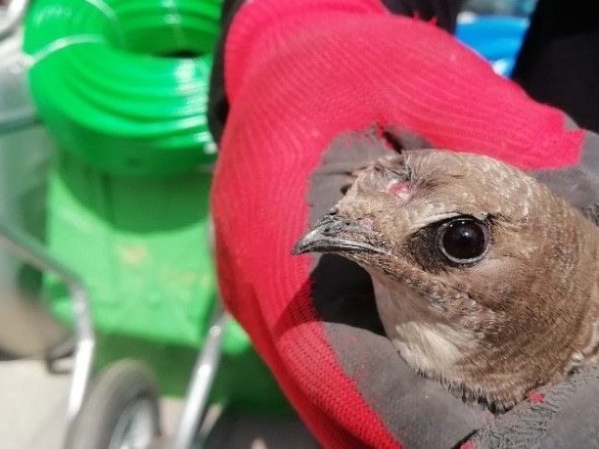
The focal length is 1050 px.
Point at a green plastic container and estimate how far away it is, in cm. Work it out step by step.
Location: (150, 277)
Opposite edges: (60, 156), (253, 412)
Apparent span = sqrt((253 - 60)**2 + (412 - 156)**2) = 321 px
True span ~ 38.0 cm
Depth = focal length * true span / apparent span = 1050 * 38.0 / 321 = 124.3 cm
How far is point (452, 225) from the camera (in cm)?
66.9
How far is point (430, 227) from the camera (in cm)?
66.8
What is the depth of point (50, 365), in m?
1.44
